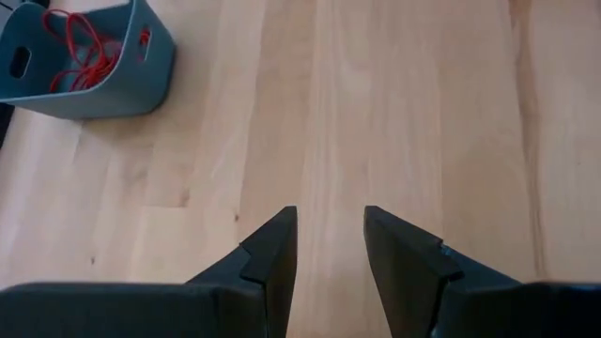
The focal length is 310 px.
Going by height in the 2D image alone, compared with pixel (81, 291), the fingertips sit higher.
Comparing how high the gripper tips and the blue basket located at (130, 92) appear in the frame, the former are lower.
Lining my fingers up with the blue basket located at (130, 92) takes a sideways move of 0.149 metres left.
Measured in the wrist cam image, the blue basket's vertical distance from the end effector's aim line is 0.033 metres up.
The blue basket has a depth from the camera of 0.242 metres.
